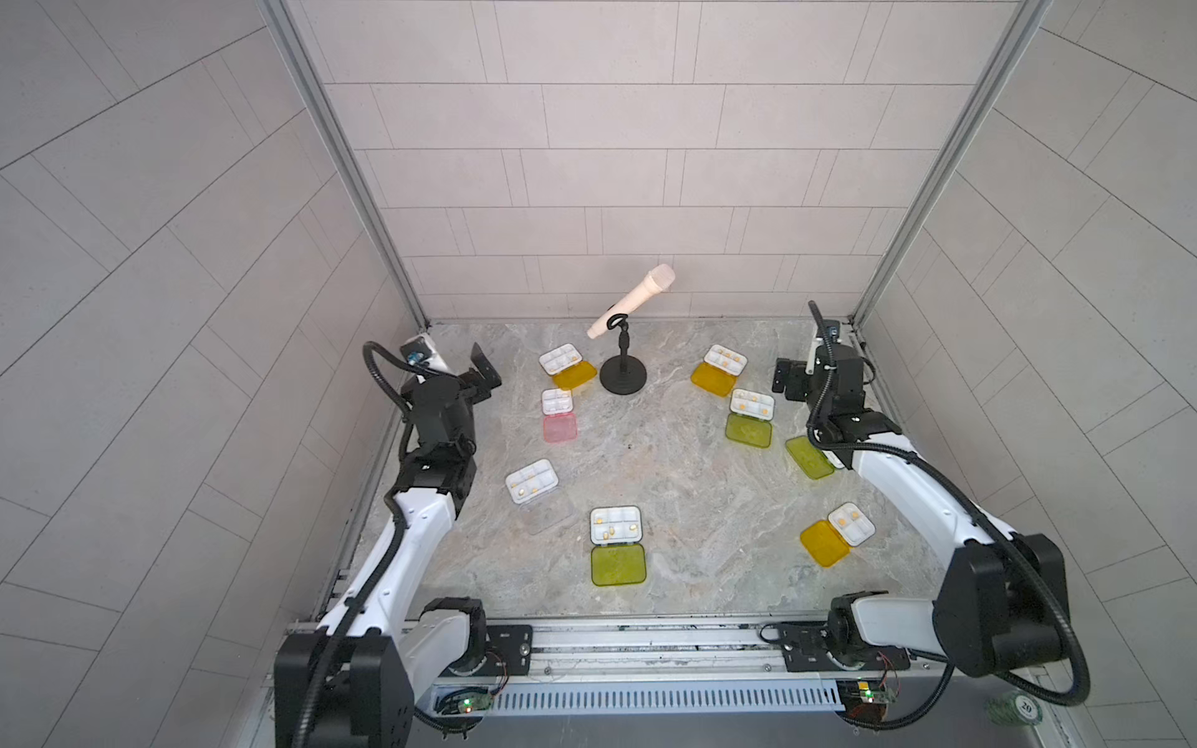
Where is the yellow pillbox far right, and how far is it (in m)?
(717, 373), 1.101 m
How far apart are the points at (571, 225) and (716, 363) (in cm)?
47.6
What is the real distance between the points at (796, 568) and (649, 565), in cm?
26.4
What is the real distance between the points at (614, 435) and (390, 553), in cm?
58.0
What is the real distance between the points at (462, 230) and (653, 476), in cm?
69.8
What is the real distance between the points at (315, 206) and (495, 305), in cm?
47.2
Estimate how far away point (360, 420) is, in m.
0.970
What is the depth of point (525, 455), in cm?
97.3
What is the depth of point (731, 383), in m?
1.098
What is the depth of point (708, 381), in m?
1.105
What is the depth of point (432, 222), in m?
1.035
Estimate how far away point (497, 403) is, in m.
1.055
